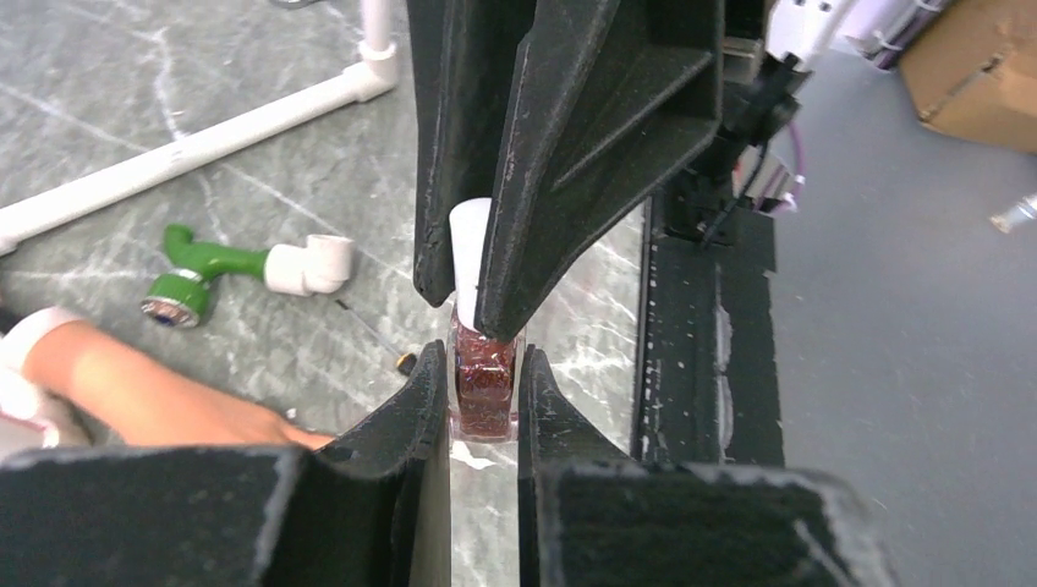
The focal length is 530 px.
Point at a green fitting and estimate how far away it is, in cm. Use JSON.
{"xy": [174, 305], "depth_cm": 37.0}
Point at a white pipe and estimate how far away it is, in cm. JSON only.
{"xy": [51, 208], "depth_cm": 40.4}
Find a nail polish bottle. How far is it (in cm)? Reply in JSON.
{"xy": [484, 357], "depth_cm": 13.0}
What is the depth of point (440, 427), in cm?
9.2
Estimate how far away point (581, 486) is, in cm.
3.4
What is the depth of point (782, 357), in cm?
46.1
